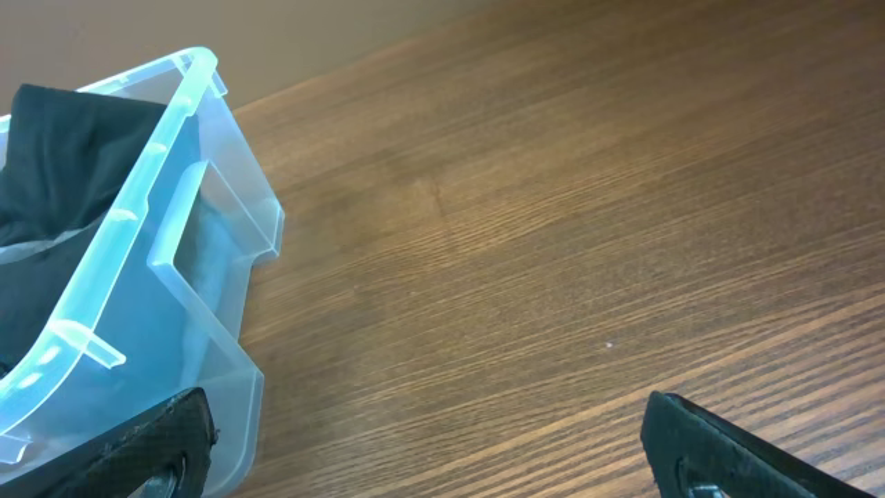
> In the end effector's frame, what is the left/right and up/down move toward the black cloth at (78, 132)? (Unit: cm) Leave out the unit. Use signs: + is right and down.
-20.8, -2.5
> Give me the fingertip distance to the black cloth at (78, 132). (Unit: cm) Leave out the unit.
28.1
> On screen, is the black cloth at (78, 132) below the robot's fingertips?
no
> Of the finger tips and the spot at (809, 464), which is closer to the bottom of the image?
the spot at (809, 464)
